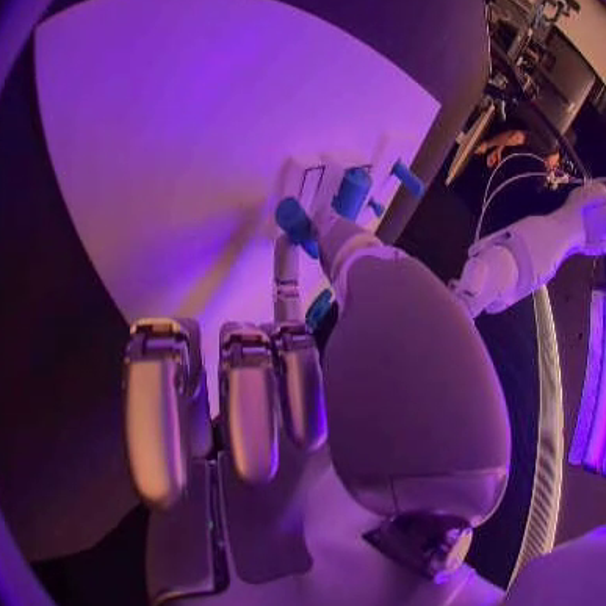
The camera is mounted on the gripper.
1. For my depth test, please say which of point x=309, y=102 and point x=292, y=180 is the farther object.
point x=292, y=180
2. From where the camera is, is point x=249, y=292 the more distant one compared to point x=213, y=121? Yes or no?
Yes
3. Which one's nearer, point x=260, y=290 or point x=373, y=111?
point x=373, y=111
